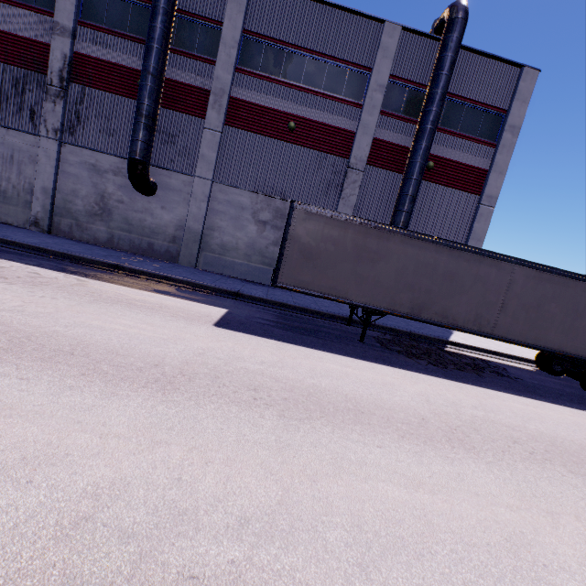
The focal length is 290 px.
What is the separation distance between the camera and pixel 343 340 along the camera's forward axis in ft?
32.5

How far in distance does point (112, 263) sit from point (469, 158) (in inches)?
756

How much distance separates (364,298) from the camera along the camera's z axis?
9844 millimetres

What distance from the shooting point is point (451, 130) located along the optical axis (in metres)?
16.4

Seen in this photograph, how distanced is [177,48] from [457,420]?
2001 cm

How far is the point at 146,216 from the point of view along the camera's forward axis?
16250 millimetres

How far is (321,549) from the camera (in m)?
2.57

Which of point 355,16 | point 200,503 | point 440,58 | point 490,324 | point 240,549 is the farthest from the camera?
point 355,16

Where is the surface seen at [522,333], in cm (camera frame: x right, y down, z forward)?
(792, 141, 1012)

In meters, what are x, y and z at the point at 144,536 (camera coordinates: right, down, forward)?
(-1.19, 1.94, 2.33)

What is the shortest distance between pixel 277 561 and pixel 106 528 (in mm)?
1392

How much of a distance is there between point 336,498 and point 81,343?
4.88 meters

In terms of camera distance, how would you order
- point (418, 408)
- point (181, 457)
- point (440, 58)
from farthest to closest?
point (440, 58) → point (418, 408) → point (181, 457)

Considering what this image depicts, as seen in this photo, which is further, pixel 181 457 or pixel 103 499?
pixel 181 457

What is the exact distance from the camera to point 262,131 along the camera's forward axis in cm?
1591

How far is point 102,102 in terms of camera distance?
1528 cm

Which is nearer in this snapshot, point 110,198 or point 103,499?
point 103,499

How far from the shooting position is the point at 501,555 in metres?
2.97

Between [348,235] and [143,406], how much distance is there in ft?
24.9

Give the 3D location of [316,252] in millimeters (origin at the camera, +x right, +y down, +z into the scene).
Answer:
(765, -1334, 9594)

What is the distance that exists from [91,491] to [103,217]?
17.1 metres

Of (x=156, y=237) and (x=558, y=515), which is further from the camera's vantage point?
(x=156, y=237)

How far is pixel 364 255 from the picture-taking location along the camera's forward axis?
31.6 ft
